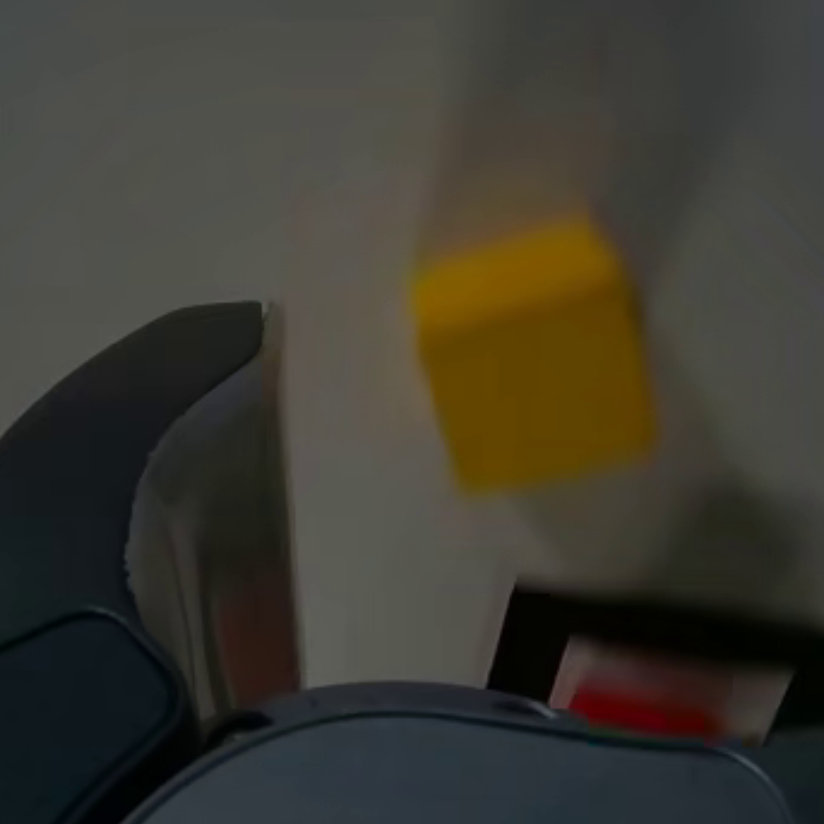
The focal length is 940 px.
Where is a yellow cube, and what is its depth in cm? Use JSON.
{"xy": [524, 318], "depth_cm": 18.2}
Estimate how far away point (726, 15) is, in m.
0.188
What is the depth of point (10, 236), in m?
0.225
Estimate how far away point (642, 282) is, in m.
0.212
